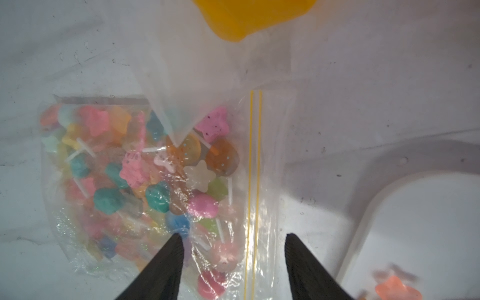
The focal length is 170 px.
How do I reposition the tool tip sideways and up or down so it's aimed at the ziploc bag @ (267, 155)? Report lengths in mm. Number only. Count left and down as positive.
[-21, -32]
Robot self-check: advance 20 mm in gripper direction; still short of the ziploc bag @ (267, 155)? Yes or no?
yes
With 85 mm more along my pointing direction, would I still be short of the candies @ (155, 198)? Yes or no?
no
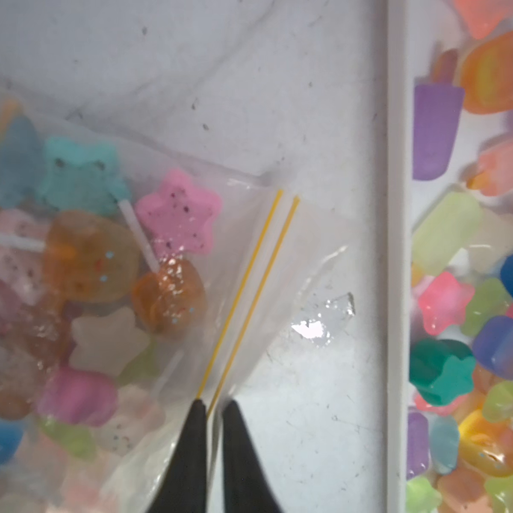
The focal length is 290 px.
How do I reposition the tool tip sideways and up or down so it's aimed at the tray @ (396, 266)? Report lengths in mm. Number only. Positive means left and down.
[-61, -39]
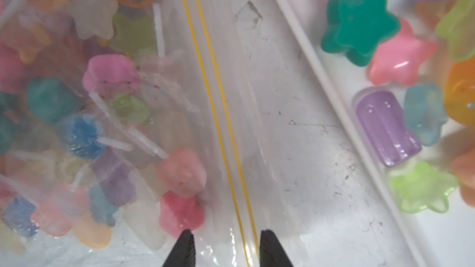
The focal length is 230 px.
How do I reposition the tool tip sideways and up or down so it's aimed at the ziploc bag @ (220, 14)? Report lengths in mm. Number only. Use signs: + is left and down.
[+5, -78]
